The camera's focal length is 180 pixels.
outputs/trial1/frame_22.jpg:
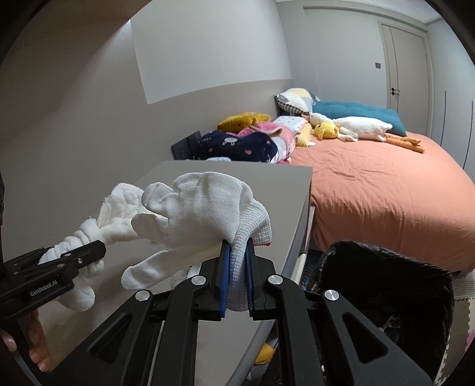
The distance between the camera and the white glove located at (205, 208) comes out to 12 cm.
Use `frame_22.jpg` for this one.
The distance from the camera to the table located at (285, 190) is 34 cm.
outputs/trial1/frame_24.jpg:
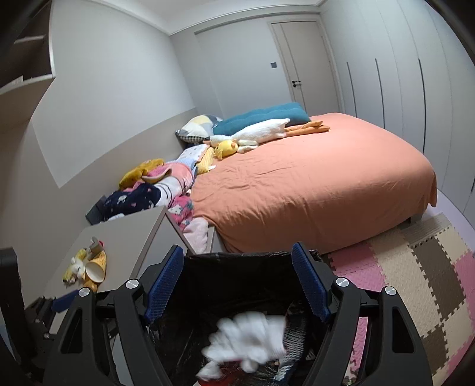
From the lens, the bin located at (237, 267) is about 37 cm away.
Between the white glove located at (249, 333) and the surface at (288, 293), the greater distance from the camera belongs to the surface at (288, 293).
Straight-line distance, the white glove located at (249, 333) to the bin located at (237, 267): 17 cm.
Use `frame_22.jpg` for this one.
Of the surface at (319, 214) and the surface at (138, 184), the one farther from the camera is the surface at (319, 214).
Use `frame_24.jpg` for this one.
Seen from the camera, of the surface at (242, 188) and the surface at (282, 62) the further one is the surface at (282, 62).
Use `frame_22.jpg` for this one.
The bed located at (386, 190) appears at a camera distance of 68 cm.
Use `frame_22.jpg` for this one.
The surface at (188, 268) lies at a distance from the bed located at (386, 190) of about 96 cm.
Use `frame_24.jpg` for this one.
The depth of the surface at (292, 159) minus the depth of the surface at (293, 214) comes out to 30 cm.
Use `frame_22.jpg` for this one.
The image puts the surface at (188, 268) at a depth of 13 cm.
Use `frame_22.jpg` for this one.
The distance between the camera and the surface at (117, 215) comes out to 17 cm.
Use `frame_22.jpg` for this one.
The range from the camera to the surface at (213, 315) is 6 cm.
